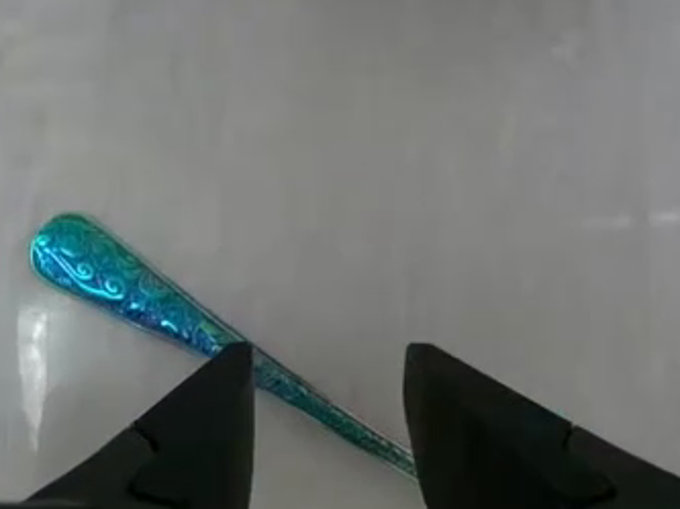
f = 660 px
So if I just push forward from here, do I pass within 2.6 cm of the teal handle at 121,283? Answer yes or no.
no
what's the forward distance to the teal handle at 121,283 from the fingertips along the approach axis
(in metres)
0.064 m
